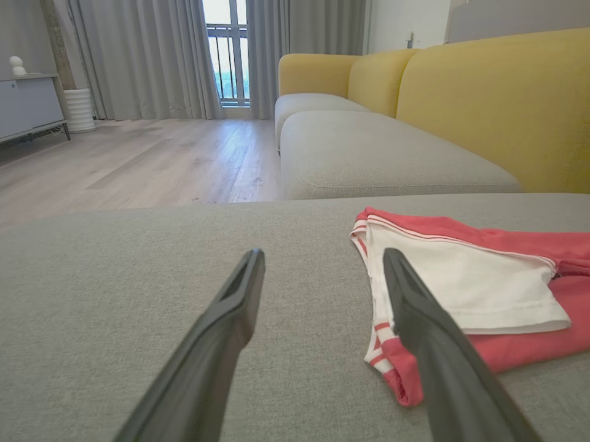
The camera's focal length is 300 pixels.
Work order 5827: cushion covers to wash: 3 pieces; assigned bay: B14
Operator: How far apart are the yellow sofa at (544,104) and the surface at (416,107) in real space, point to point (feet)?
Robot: 2.4 ft
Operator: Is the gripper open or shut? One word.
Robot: Open
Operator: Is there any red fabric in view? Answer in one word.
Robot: Yes
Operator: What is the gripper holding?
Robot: The gripper isn't holding anything.
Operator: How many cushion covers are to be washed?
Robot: 3 pieces
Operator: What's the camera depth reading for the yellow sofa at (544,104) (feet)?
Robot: 2.1 ft
